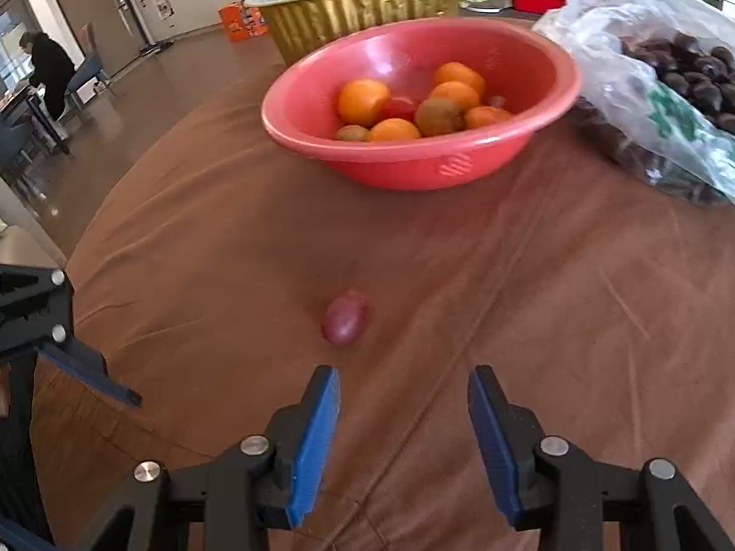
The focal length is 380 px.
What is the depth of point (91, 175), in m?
1.661
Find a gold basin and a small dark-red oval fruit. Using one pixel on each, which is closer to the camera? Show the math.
Gold basin: at (363, 11), depth ~ 26.3 cm
Small dark-red oval fruit: at (346, 318), depth ~ 16.0 cm
Comparison: 16.0 < 26.3
Closer: small dark-red oval fruit
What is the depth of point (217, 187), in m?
0.261
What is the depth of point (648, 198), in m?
0.185
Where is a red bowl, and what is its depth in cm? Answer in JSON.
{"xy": [431, 174], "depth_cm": 18.3}
